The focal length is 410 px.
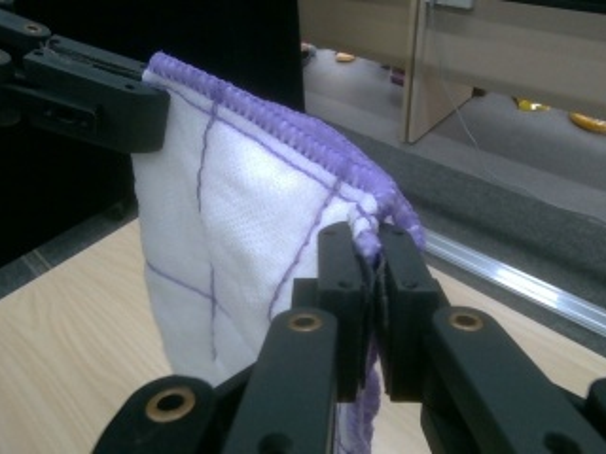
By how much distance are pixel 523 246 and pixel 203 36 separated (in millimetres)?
1199

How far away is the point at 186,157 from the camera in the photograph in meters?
0.143

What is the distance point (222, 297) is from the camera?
155mm

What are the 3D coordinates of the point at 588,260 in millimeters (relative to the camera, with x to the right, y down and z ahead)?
(899, 105, 1251)

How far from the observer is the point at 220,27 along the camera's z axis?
1226mm

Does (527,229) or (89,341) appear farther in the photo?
(527,229)

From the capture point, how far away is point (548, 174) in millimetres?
1573

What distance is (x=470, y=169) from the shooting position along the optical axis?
5.396 ft

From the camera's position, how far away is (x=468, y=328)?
0.216ft

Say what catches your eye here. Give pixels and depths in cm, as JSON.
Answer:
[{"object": "cloth", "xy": [243, 218], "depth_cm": 12.1}]

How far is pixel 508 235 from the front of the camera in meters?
1.360

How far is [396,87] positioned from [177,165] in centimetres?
226.3

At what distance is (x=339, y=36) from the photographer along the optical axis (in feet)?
5.775

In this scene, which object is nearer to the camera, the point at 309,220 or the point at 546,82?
the point at 309,220

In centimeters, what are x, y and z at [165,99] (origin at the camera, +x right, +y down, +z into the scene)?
(-4.4, -4.1, 13.5)

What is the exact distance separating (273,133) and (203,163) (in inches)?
1.28

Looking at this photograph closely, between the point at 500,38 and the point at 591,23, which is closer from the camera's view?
the point at 591,23

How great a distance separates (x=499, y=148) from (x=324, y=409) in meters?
1.911
